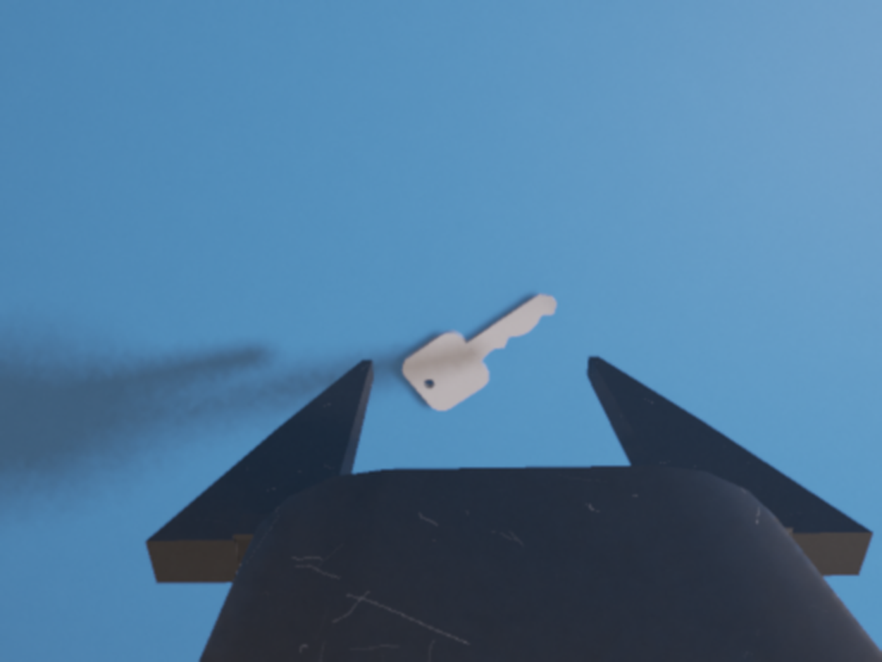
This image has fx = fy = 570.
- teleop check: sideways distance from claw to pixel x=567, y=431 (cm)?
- 3.5 cm to the right
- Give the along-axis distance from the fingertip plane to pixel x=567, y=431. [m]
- 0.026 m
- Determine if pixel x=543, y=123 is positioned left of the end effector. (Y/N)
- N
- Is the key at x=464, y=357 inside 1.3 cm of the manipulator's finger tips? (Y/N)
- N
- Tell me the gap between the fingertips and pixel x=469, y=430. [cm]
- 4.7 cm
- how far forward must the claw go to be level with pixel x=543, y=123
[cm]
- 2.6 cm
